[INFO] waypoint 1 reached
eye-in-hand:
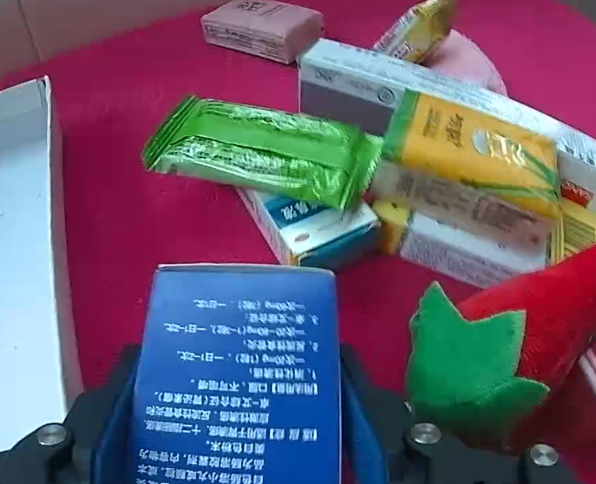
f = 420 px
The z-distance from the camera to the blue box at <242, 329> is 9.7 centimeters.
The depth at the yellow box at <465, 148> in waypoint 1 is 14.0 centimeters.
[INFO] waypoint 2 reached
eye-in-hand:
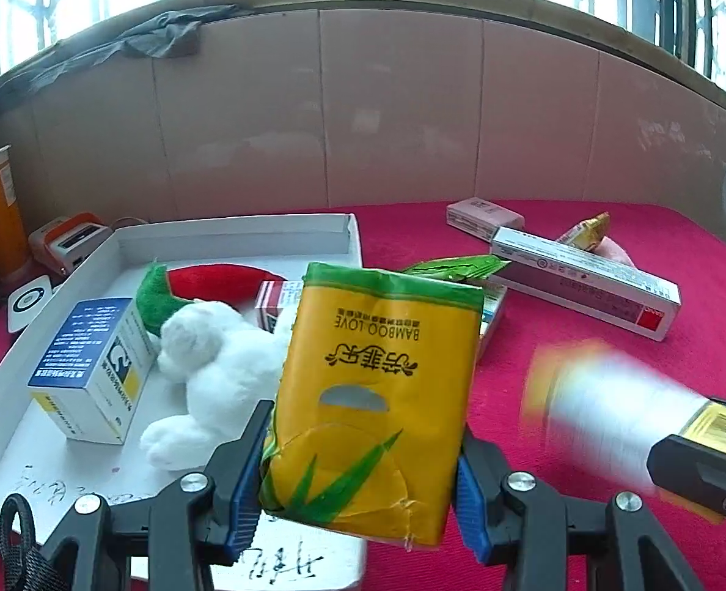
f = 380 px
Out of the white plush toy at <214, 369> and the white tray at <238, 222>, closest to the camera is the white plush toy.
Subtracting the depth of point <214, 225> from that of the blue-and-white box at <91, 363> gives -17.4 centimeters.
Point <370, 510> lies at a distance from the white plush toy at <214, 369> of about 11.3 centimeters.
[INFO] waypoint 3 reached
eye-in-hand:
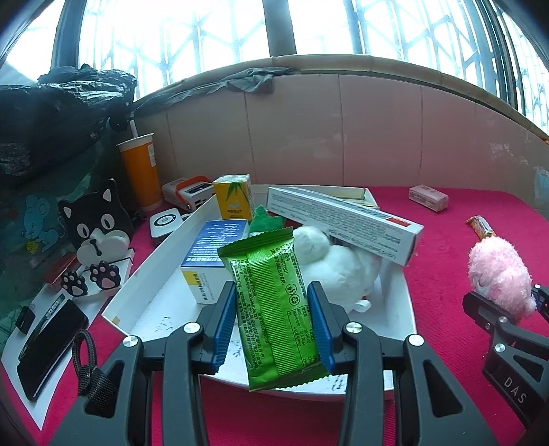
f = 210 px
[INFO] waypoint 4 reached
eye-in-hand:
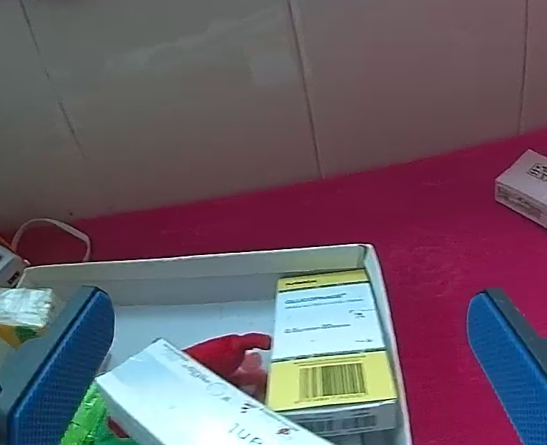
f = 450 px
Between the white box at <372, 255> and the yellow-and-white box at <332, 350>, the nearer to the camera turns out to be the yellow-and-white box.
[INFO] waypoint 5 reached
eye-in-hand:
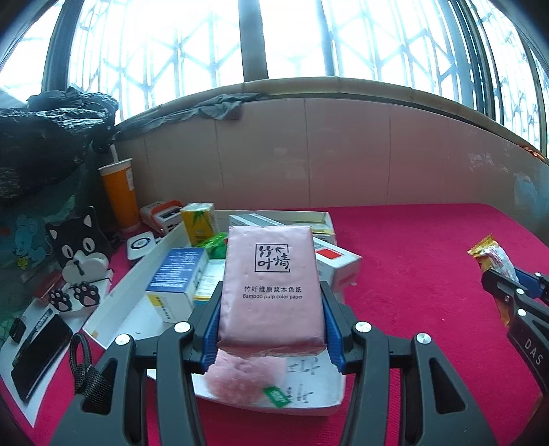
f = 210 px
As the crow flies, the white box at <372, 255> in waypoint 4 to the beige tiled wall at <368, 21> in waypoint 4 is 16.8 centimeters.
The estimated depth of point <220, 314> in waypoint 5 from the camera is 8.1 centimeters.
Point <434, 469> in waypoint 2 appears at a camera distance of 8.3 centimeters.
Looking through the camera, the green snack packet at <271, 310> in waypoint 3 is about 10.2 centimeters away.
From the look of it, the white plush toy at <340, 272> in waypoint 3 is 15.5 centimeters from the camera.
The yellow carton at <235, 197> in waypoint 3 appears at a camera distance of 29.1 centimeters.
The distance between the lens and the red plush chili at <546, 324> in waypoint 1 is 10.4 centimeters.
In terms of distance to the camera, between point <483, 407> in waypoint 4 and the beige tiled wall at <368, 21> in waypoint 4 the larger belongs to the beige tiled wall at <368, 21> in waypoint 4.
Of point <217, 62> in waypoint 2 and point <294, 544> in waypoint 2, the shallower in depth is point <294, 544> in waypoint 2.
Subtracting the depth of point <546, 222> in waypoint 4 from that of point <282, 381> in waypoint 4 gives -8.1 centimeters.
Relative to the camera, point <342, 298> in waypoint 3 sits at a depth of 15.1 centimeters.
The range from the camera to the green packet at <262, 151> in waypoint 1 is 15.6 centimeters.
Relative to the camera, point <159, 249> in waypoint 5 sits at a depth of 28.2 centimeters.
